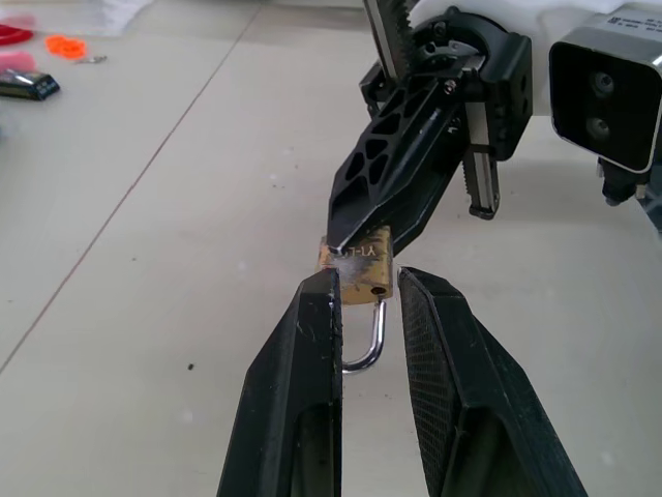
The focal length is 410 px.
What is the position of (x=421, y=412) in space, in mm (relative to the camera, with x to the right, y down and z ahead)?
(17, 31, 77)

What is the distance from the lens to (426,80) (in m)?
0.139

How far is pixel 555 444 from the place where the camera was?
0.056m

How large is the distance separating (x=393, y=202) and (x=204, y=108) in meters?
0.310

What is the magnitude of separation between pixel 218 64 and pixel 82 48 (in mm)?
155

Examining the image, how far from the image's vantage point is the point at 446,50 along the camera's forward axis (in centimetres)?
14.5

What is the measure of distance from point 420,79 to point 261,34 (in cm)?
43.9

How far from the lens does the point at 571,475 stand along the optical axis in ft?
0.173

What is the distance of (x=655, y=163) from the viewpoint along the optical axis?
0.134 m

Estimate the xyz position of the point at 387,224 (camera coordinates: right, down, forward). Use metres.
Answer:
(0.017, -0.008, 0.124)

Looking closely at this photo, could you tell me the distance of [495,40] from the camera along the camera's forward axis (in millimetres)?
135

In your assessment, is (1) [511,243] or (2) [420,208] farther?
(1) [511,243]

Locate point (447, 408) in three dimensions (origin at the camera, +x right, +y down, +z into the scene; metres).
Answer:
(0.018, 0.024, 0.062)

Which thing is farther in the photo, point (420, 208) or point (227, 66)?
point (227, 66)

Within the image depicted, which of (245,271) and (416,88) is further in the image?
(245,271)

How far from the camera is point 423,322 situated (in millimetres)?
77

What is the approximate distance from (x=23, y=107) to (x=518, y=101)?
41.0 centimetres

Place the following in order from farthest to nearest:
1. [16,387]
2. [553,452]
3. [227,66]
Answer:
[227,66] > [16,387] > [553,452]

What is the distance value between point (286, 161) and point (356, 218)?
0.217m

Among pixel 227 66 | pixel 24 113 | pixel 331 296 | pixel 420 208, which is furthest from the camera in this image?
pixel 227 66

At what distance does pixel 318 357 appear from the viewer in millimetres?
64

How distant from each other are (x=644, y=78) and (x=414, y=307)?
0.092 m

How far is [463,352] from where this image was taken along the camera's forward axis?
6.5 centimetres
